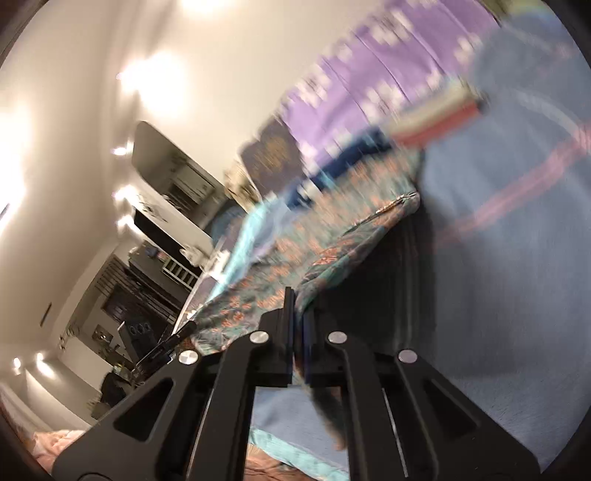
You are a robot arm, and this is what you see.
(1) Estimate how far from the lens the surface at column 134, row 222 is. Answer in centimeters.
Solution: About 366.9 centimeters from the camera.
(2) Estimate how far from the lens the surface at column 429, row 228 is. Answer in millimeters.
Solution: Roughly 261 millimeters.
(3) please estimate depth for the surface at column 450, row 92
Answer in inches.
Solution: I'd estimate 12.4 inches.
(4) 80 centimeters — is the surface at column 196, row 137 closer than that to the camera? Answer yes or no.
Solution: no
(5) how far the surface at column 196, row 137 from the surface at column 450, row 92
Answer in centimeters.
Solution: Straight line: 213.7 centimeters.
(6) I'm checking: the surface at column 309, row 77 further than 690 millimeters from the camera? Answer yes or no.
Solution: yes
